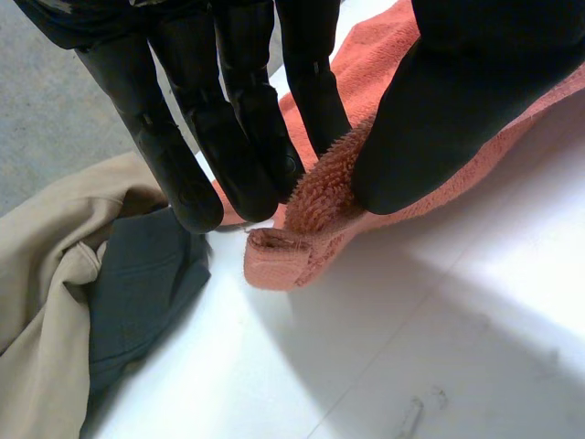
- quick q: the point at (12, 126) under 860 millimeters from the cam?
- Yep.
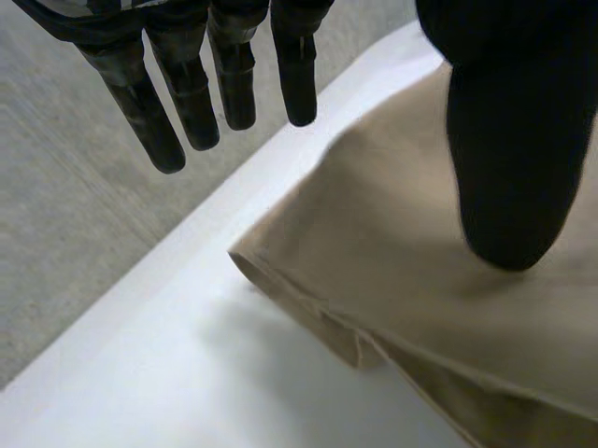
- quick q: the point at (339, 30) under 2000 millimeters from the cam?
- Yep.
